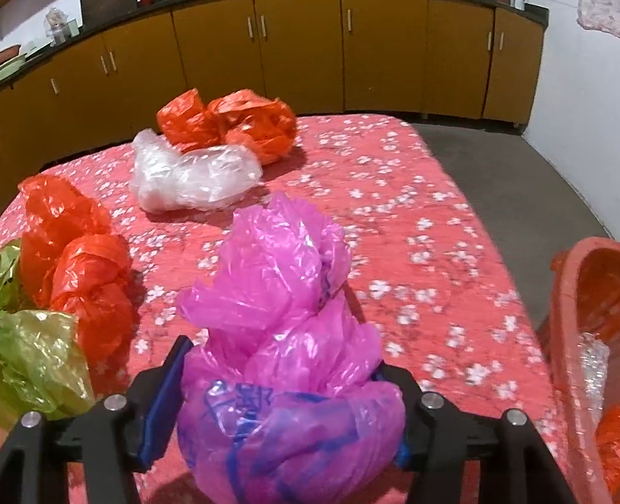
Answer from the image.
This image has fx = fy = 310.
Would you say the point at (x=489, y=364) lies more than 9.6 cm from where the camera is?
yes
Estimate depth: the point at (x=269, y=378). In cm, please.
8.1 cm
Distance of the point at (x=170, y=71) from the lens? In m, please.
1.169 m
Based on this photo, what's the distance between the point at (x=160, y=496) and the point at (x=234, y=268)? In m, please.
0.103 m
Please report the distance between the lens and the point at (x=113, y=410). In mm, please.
61 mm
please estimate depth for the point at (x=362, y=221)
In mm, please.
199 mm
